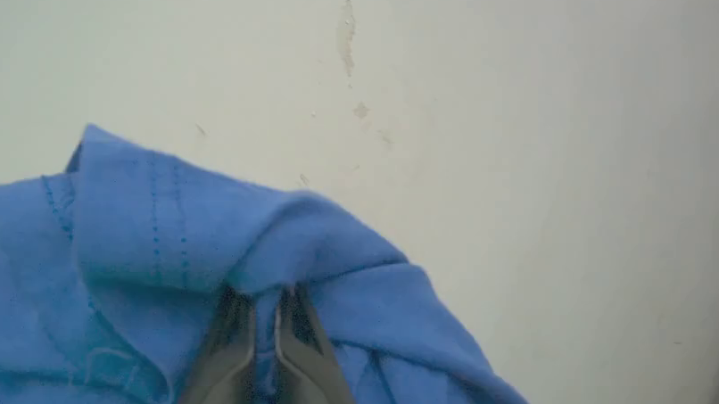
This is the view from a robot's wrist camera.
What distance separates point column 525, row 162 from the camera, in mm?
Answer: 632
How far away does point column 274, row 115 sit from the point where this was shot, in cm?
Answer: 47.5
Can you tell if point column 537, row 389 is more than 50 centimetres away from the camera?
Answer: yes
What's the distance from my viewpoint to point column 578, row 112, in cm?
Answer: 64.2
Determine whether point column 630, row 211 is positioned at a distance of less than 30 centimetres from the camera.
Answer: no
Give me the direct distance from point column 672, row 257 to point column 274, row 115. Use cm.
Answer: 66.0
